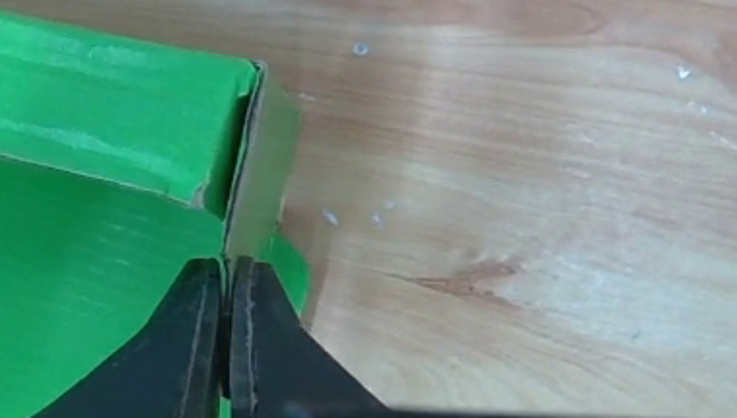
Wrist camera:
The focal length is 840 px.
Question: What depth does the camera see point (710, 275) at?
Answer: It's roughly 7.8 inches from the lens.

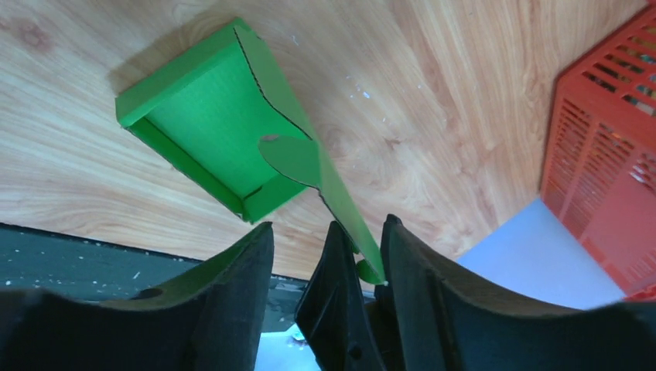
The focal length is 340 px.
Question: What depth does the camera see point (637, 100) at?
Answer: It's roughly 13.1 inches from the lens.

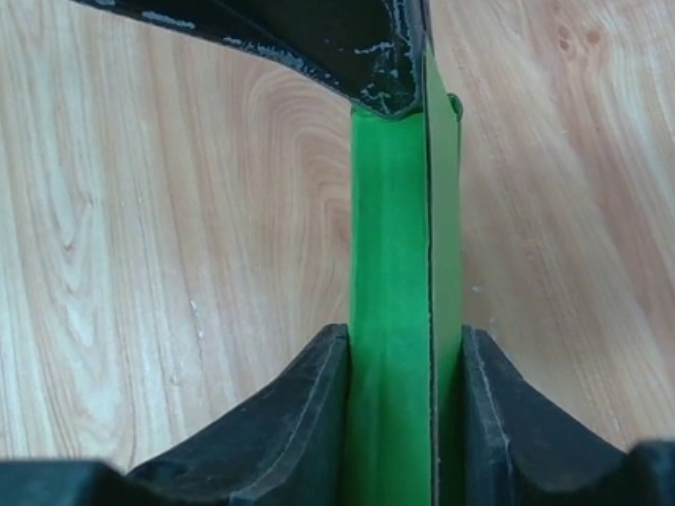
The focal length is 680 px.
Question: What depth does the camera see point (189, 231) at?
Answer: It's roughly 9.3 inches from the lens.

